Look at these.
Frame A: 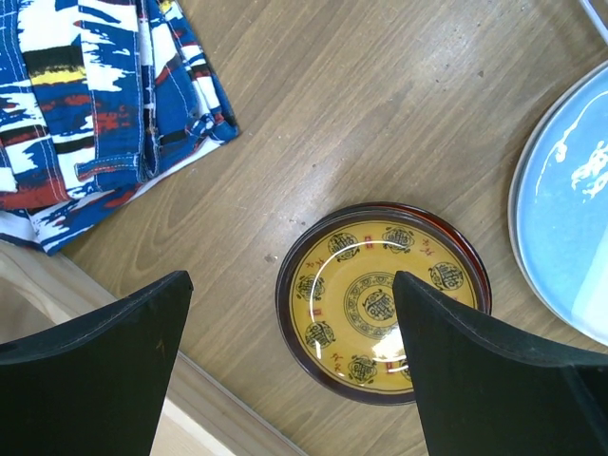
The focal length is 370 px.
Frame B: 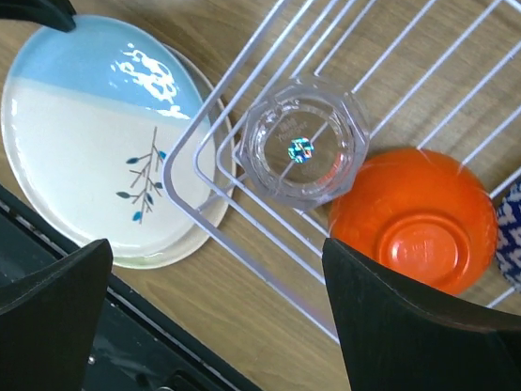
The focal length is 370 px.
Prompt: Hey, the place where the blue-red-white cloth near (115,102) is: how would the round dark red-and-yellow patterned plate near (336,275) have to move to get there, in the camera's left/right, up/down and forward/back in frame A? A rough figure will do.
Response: left: 17 cm; up: 14 cm; forward: 0 cm

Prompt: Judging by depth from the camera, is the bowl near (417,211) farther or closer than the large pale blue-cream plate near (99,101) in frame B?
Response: closer

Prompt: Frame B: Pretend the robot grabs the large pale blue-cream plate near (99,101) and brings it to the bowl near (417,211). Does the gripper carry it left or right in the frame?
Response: right

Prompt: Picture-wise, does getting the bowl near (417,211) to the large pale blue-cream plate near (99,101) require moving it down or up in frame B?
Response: up

